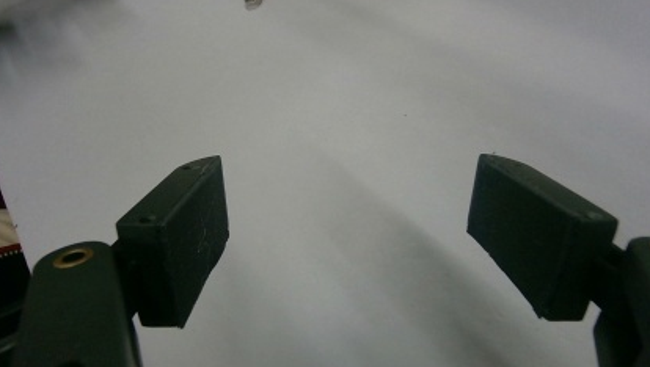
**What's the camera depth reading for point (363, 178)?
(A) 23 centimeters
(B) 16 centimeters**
B

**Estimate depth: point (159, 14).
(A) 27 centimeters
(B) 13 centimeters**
A

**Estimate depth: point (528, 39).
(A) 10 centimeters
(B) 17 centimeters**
B

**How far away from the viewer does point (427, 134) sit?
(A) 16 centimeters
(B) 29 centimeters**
A

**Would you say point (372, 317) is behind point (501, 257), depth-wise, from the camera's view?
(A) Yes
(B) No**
A

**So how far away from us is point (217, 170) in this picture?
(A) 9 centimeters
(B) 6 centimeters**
A

